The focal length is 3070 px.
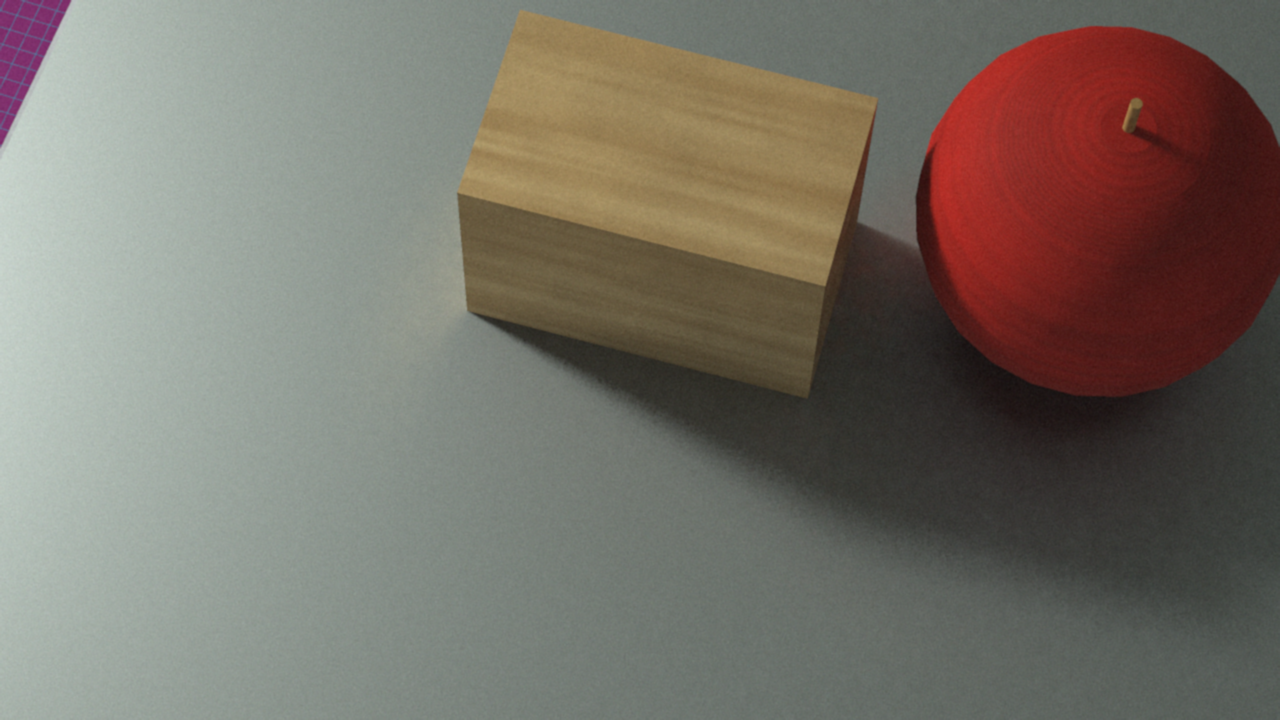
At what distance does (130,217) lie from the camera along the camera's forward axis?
0.709m

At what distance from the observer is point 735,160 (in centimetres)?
65.2

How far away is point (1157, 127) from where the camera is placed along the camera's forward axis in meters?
0.637

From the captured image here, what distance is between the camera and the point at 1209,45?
732 mm

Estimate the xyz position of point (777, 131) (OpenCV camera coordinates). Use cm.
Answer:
(2.9, -4.9, 65.5)

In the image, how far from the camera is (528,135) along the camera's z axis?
0.654m

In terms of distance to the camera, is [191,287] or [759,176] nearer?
[759,176]

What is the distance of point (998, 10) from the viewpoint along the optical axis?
2.413 ft

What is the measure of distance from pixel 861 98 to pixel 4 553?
0.212 meters

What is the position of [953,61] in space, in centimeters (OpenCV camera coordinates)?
(7.4, -7.1, 72.9)

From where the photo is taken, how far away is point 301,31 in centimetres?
73.0

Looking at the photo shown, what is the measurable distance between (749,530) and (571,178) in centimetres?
9.0

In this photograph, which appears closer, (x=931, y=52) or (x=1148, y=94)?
(x=1148, y=94)

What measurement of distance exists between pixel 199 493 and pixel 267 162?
84mm

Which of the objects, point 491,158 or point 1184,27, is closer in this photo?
point 491,158

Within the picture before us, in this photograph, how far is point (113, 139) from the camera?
2.354ft

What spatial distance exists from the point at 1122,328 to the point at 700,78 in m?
0.105

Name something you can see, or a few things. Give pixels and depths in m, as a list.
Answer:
- block (663, 202): 0.648 m
